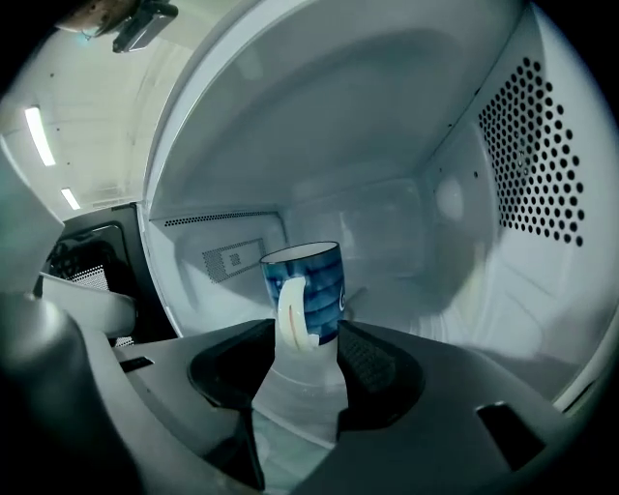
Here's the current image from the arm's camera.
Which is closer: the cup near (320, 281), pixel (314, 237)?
The cup near (320, 281).

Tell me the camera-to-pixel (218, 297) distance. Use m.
0.203 m.

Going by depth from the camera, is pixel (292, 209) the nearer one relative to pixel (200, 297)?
No.

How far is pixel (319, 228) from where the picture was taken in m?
0.310 m.

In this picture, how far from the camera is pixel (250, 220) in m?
0.272 m.

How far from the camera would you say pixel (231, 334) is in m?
0.063 m.

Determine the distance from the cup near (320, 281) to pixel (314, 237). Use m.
0.223 m.

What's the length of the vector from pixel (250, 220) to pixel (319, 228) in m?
0.141 m.

